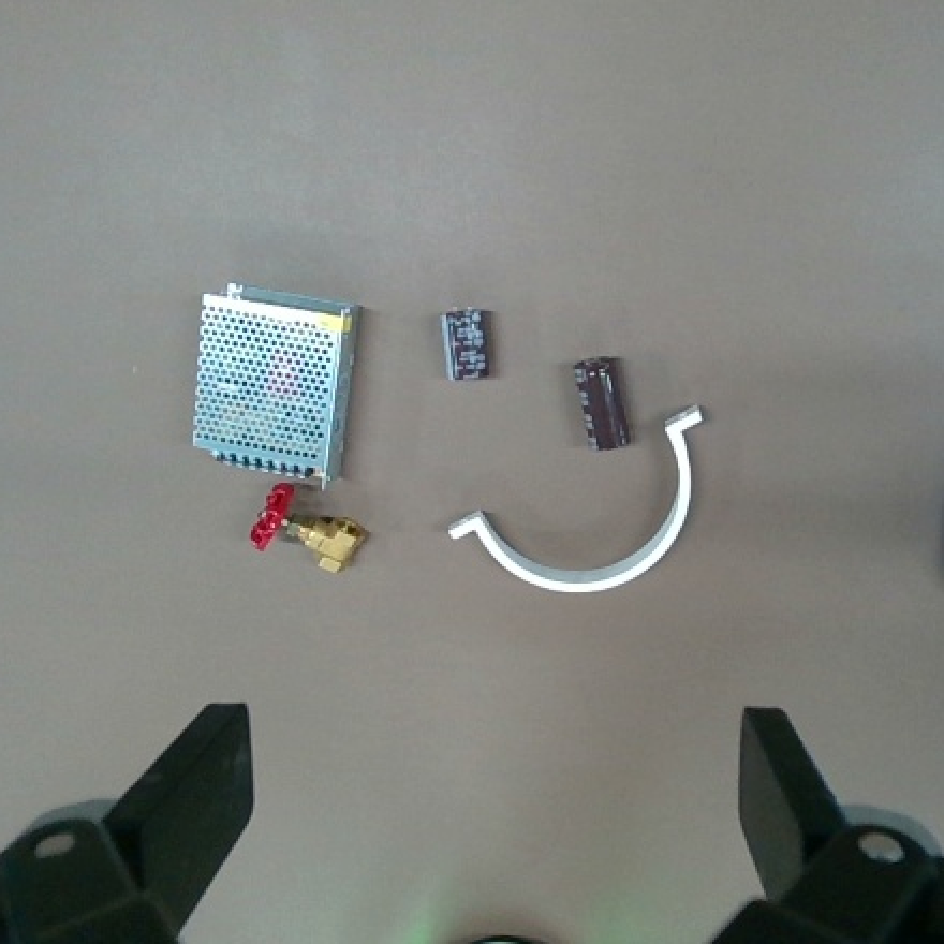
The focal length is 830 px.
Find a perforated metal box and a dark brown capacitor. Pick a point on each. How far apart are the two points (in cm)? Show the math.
Perforated metal box: at (275, 352), depth: about 57.1 cm
Dark brown capacitor: at (595, 374), depth: about 57.2 cm
Offset in the image plane: about 22.0 cm
Depth offset = 57.2 - 57.1 = 0.1 cm
Straight-line distance = sqrt(offset in the image plane^2 + depth offset^2) = sqrt(22.0^2 + 0.1^2) = 22.0 cm
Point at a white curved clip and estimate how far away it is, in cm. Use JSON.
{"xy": [571, 580], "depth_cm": 61.2}
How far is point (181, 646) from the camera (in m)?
0.662
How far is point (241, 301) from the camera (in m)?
0.565
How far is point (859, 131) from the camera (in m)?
0.549
